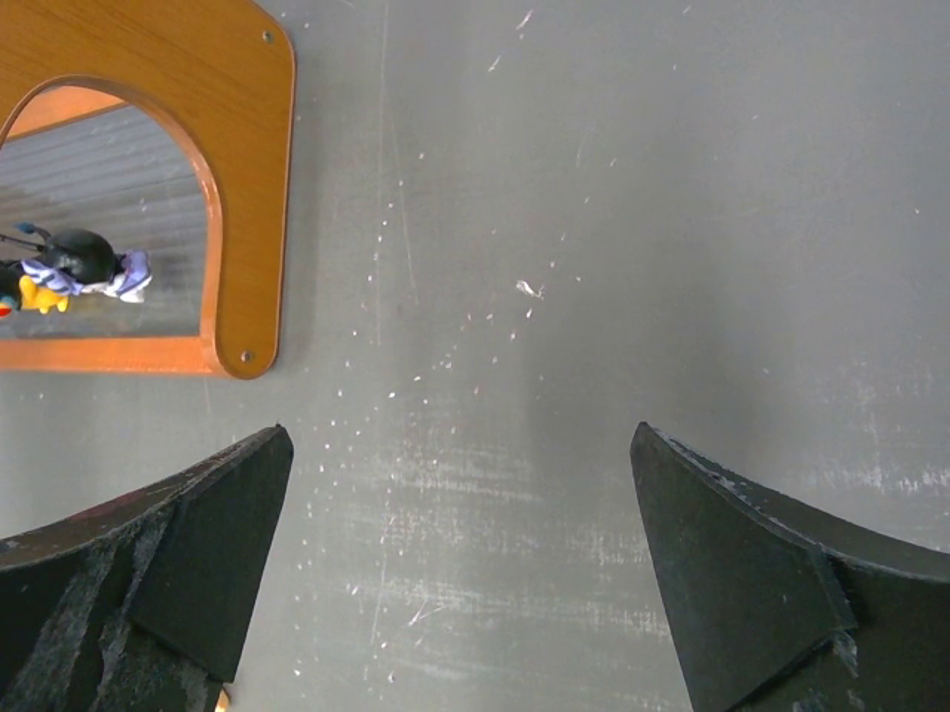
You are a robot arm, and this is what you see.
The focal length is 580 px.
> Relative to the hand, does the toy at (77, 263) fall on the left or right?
left
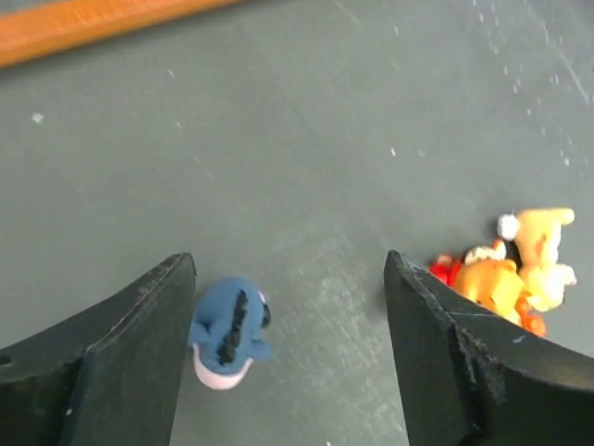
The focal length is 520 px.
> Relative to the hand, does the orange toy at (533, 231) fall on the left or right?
right
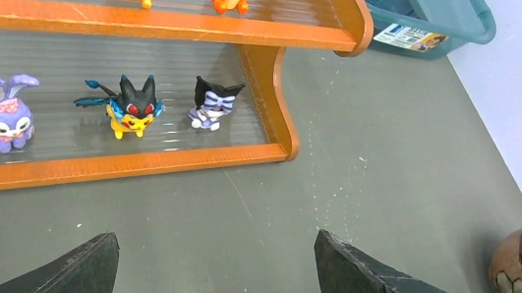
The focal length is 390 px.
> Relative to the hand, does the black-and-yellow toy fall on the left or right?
left
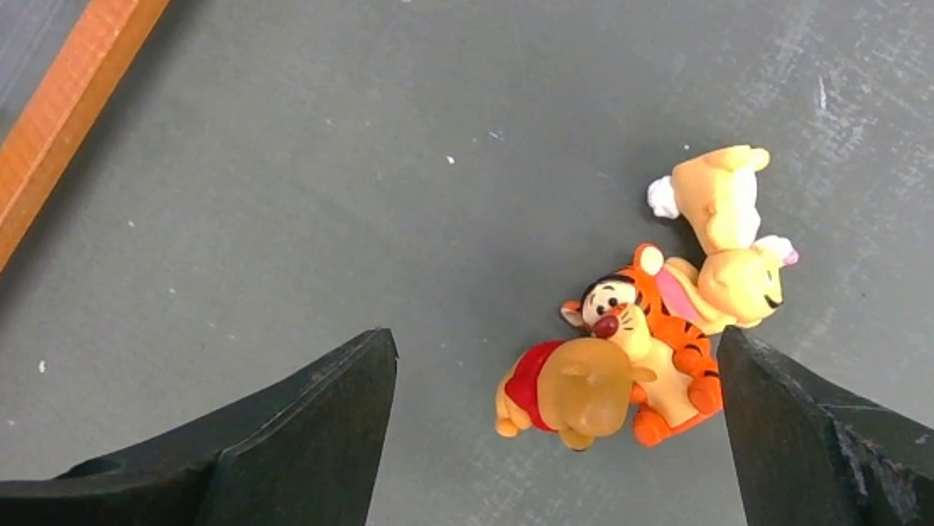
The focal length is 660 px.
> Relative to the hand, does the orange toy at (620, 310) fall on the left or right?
right
